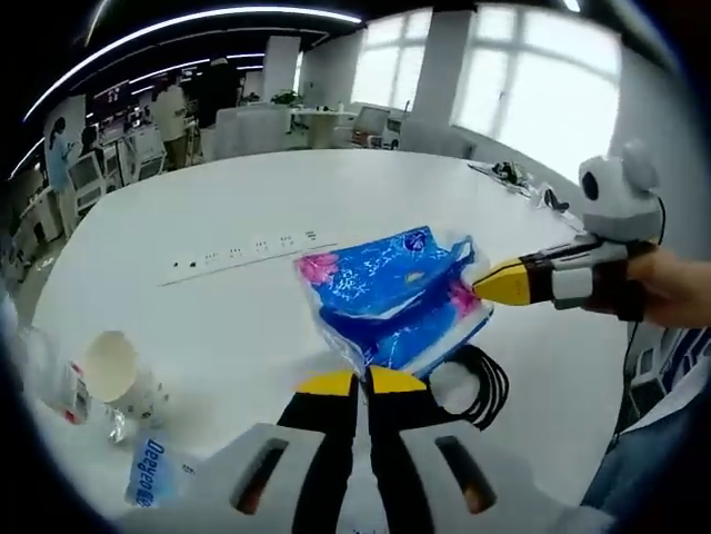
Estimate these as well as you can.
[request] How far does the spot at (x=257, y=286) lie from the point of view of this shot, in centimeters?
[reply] Roughly 27.8 centimeters.
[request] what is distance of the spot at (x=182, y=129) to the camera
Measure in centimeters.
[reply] Estimated at 162.1 centimeters.
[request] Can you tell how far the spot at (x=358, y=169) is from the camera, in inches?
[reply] Around 27.0 inches.
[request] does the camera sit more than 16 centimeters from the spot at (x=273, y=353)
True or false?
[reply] true
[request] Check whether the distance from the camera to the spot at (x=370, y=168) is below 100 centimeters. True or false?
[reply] true
